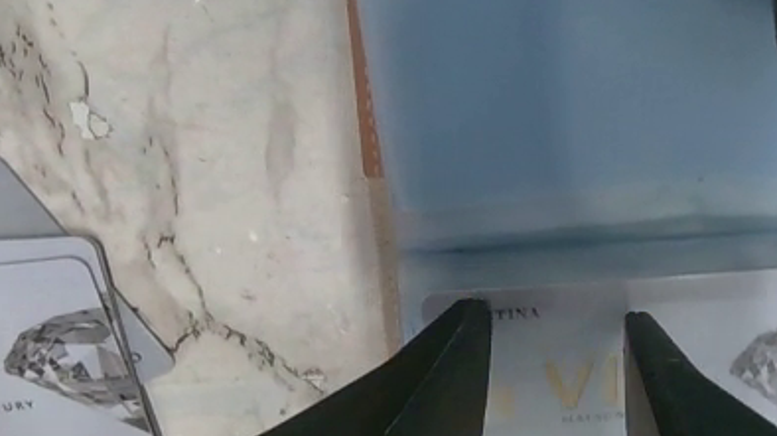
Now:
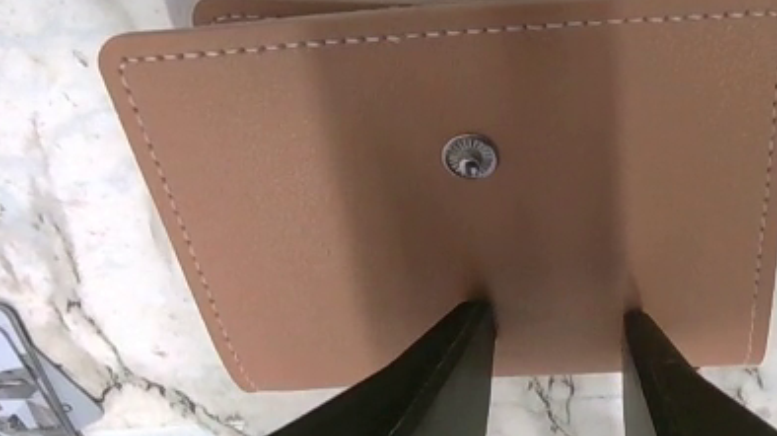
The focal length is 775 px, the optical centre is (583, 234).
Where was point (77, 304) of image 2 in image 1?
[170, 239]
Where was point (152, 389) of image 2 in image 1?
[232, 338]
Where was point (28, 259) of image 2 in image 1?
[127, 186]
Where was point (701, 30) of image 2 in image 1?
out of view
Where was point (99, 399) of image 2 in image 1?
[172, 348]
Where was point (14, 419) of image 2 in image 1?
[79, 367]
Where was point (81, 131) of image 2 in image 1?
[214, 47]
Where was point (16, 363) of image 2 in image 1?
[95, 303]
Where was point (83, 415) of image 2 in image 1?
[152, 366]
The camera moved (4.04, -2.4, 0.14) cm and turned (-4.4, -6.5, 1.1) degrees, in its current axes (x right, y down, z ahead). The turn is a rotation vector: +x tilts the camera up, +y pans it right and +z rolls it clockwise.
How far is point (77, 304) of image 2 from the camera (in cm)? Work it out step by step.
Match in image 1: (170, 239)
Lens distortion: small
With the camera's turn undone = (170, 239) rotated by (4.4, 6.5, -1.1) degrees = (276, 187)
Disparity in x = 276 − 77 = 199 px
Pixels from centre = 276 − 583 = -307 px
Depth = (focal length × move right − pixels from centre × move ahead) / disparity = (775 × 4.04 − (-307) × 0.14) / 199 = (3131 − (-42.98)) / 199 = 3173.98 / 199 = 15.9 cm
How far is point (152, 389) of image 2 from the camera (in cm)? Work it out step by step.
Match in image 1: (232, 338)
Lens distortion: small
With the camera's turn undone = (232, 338) rotated by (4.4, 6.5, -1.1) degrees = (337, 280)
Disparity in x = 337 − 152 = 185 px
Pixels from centre = 337 − 583 = -246 px
Depth = (focal length × move right − pixels from centre × move ahead) / disparity = (775 × 4.04 − (-246) × 0.14) / 185 = (3131 − (-34.44)) / 185 = 3165.44 / 185 = 17.1 cm
